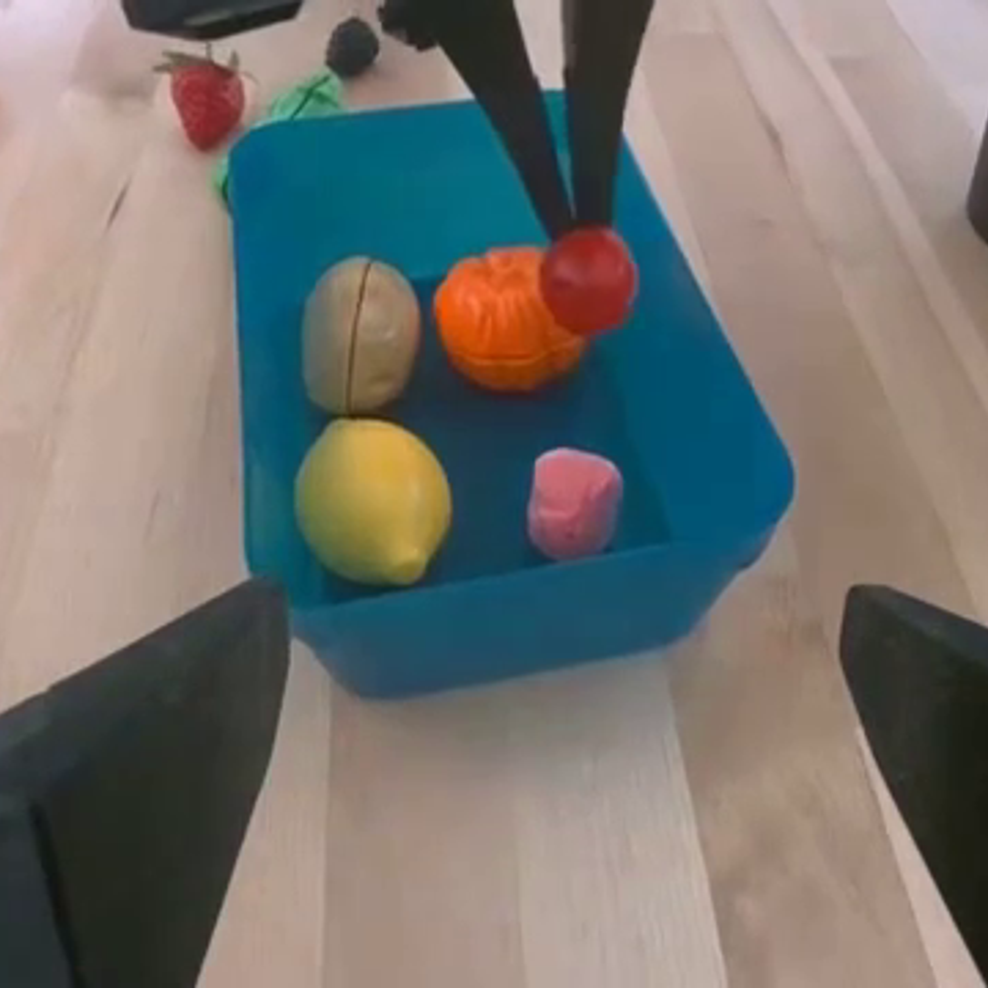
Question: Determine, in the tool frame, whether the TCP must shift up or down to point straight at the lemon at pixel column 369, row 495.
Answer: It's down.

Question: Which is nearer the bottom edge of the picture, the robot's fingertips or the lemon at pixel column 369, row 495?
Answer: The robot's fingertips are closer to the bottom edge than the lemon at pixel column 369, row 495.

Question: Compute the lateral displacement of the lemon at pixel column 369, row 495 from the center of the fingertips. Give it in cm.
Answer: About 4 centimetres to the left.

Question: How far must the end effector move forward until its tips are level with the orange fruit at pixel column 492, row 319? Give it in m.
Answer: Around 0.19 metres to go.

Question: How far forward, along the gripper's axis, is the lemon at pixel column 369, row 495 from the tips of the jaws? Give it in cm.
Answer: I'd say 13 centimetres.

